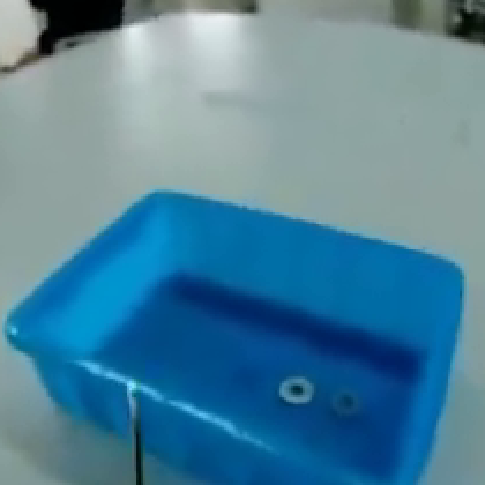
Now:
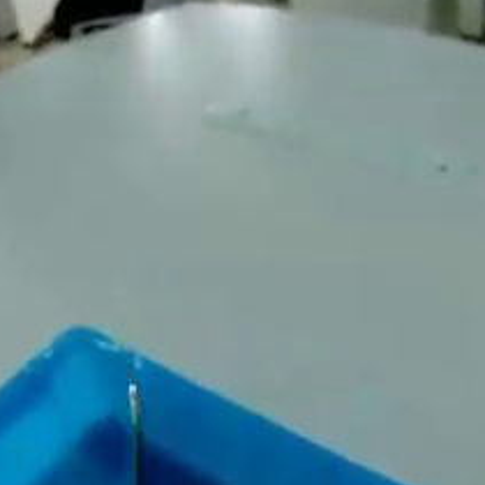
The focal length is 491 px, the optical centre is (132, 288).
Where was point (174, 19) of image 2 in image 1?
[155, 29]
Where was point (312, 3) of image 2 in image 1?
[282, 11]
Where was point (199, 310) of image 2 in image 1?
hidden
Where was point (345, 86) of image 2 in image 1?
[318, 70]
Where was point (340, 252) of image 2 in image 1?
[328, 175]
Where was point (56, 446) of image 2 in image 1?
[144, 292]
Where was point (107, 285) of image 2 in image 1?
hidden
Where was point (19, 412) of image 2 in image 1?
[123, 253]
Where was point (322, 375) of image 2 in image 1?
hidden
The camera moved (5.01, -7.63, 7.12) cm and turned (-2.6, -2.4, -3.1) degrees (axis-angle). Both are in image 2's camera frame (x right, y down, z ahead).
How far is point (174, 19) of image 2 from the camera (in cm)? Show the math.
In image 1: (155, 29)
Lens distortion: too large to triangulate
Depth by eye ≈ 85.6 cm
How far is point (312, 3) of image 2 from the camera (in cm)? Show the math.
In image 1: (282, 11)
Lens distortion: too large to triangulate
Depth by eye ≈ 203.8 cm
